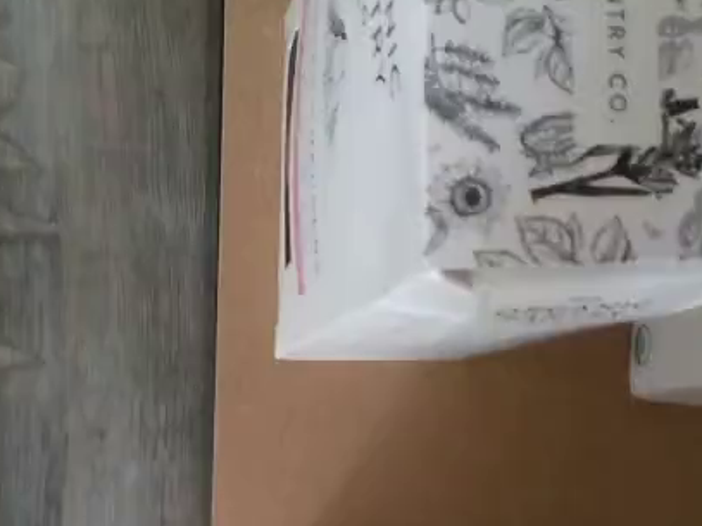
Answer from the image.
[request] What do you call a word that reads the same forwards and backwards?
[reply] A word that reads the same in both directions is called a palindrome.
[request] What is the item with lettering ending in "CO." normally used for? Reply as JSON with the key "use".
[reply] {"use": "holding and protecting a product"}
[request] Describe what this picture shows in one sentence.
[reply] A white package printed with black and grey plant drawings sits on a plain tan surface, with grey wood-grain to the left and part of another white item at the right edge.
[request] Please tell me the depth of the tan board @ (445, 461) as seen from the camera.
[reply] 350 millimeters.
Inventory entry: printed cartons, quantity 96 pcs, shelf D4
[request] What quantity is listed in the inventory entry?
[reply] The listed quantity is 96 pcs.
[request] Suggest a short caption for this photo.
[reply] White package with botanical drawings
